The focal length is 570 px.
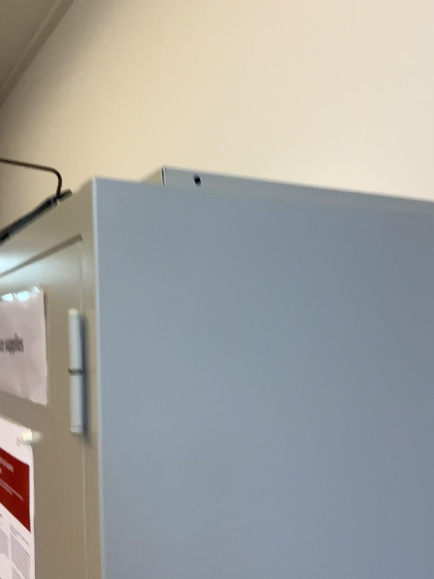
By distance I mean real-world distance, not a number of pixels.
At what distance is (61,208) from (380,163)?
544mm

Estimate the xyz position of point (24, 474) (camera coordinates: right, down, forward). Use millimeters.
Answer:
(-207, 199, 615)

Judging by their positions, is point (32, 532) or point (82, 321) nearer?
point (82, 321)

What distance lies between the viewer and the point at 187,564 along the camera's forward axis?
1.41ft

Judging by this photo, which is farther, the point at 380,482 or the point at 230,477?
the point at 380,482

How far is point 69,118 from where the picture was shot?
2088mm

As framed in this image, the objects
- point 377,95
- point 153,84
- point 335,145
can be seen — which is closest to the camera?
point 377,95

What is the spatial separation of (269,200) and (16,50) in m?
2.43

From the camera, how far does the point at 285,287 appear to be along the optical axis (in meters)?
0.50

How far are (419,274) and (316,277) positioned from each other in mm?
151

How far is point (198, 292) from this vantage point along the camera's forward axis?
46cm

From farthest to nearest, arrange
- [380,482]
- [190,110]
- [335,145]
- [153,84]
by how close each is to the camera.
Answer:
[153,84] → [190,110] → [335,145] → [380,482]

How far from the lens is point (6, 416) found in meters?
0.64

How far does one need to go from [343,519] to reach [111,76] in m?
1.57

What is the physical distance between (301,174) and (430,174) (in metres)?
0.26

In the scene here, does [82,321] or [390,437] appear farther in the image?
[390,437]

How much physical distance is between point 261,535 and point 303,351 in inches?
6.1

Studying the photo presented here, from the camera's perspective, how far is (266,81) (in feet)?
3.56

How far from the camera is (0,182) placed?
2966 mm

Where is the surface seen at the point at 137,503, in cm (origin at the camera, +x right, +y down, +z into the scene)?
(-6, 15, 42)

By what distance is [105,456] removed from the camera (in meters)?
0.42

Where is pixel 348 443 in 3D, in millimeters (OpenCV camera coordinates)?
(121, 141, 529)

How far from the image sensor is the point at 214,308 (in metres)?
0.46
